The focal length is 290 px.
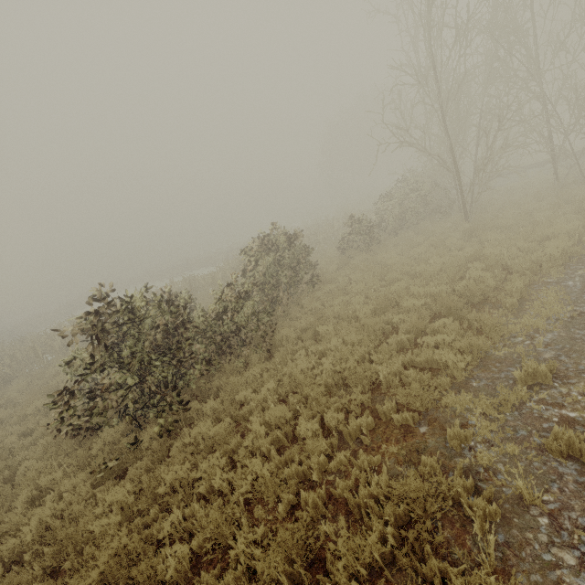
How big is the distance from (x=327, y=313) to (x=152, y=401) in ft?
19.5

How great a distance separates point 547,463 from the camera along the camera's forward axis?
382 centimetres

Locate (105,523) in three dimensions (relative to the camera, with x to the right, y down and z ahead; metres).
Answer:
(-3.04, 3.75, 4.76)

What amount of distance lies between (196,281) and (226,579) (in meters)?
21.3

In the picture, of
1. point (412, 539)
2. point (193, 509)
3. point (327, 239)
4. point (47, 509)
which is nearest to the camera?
point (412, 539)

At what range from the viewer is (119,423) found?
7.25 meters

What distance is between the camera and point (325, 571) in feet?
11.7

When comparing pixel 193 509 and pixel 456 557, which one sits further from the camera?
pixel 193 509

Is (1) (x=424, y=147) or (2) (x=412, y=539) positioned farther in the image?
(1) (x=424, y=147)

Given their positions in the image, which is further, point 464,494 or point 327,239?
point 327,239

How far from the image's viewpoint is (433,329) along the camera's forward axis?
24.1 ft

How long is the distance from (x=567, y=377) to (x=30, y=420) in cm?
1492

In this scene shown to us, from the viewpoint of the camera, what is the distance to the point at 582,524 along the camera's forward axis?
3168 mm

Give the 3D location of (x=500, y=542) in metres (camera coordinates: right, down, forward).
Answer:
(2.32, 2.79, 3.26)

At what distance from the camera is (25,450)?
333 inches

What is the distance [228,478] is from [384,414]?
116 inches

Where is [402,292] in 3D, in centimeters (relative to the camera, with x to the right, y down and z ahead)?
(342, -1, 907)

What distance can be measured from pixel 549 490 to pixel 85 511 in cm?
738

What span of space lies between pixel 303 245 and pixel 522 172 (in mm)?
17324

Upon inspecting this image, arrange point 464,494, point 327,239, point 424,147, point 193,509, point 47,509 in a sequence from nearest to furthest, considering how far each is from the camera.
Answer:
point 464,494 → point 193,509 → point 47,509 → point 424,147 → point 327,239

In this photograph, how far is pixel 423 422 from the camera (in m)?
5.05

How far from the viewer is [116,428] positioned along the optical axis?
7207mm
